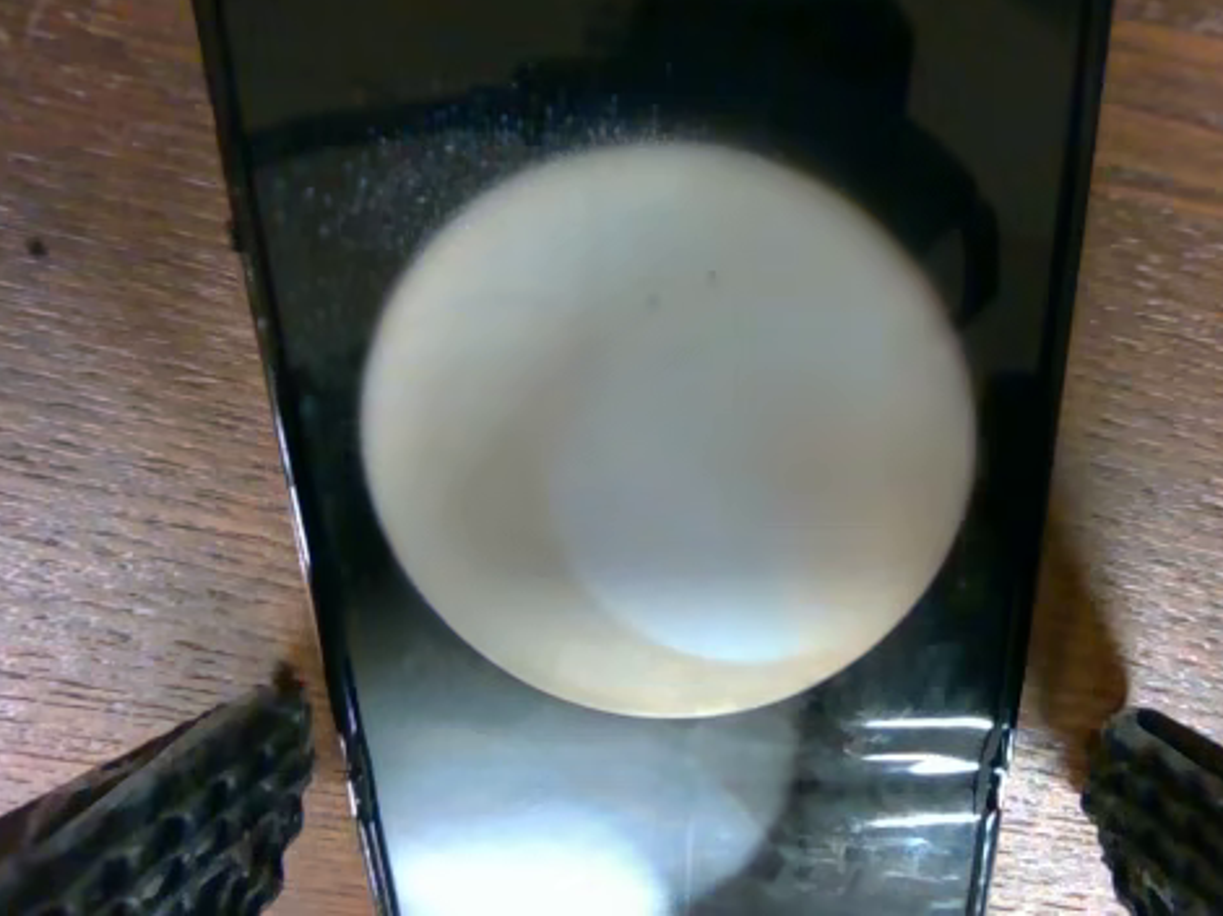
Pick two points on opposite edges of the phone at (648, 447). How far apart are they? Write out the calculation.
Real span ~ 7.5 cm
Edges: (282, 447), (1052, 447)
Span in pixels = 1052 - 282 = 770 px
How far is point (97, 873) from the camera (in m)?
0.065
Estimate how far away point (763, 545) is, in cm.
7.9
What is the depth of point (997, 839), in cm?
10.0
